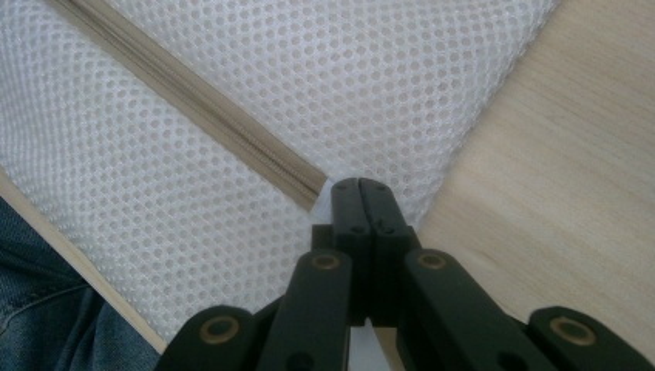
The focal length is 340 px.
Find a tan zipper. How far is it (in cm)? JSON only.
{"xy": [206, 105], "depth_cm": 12.7}
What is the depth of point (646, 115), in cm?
10.2
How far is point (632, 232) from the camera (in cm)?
9.9
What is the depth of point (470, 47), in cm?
11.1
